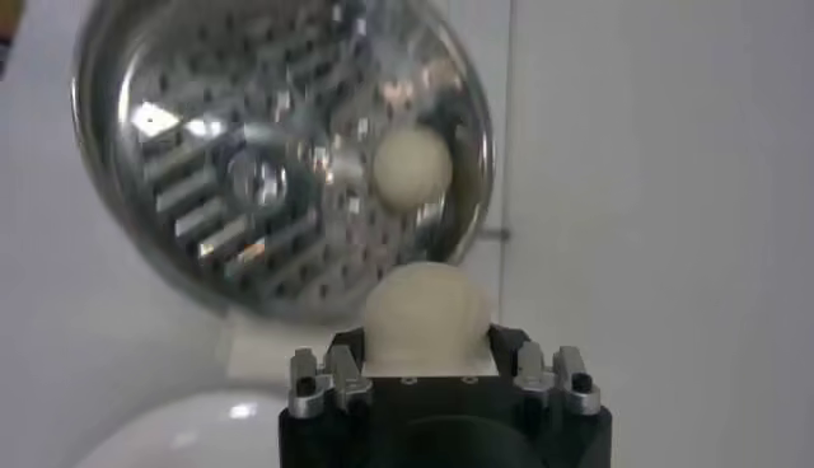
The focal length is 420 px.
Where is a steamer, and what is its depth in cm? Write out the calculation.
Position in the image: (153, 204)
Edge pixels: (85, 162), (492, 162)
Span in pixels = 492 - 85 = 407 px
True span ≈ 28.7 cm
Distance = focal length * true span / span in pixels = 420 * 28.7 / 407 = 29.6 cm
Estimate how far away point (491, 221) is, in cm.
62.8
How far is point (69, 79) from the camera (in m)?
0.424
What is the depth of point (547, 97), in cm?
61.1
